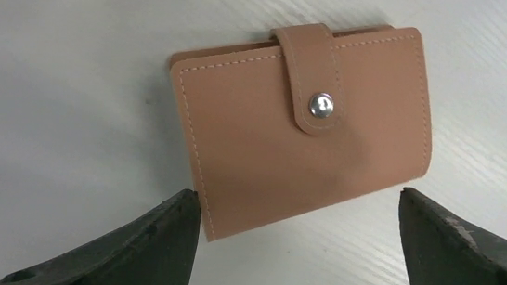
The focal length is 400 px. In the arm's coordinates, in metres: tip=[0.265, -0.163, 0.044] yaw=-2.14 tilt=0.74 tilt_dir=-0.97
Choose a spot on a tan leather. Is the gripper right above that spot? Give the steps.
Tan leather: pixel (276, 172)
Spot straight below the gripper: (285, 183)
Error right in the picture ~ -0.003 m
Error up in the picture ~ 0.005 m
Picture right, in the arm's axes = (cos(yaw), sin(yaw)) = (cos(-2.14), sin(-2.14)) = (-0.539, -0.842)
Picture up, in the arm's axes = (-sin(yaw), cos(yaw)) = (0.842, -0.539)
Move = error right * picture right + error up * picture up = -0.003 * (-0.539, -0.842) + 0.005 * (0.842, -0.539) = (0.006, 0.000) m
Target = tip + move = (0.265, -0.163) + (0.006, 0.000) = (0.271, -0.163) m
Distance to move = sqrt(0.006**2 + 0.000**2) = 0.006 m
Lined up (within 0.02 m)? 0.006 < 0.02, so yes
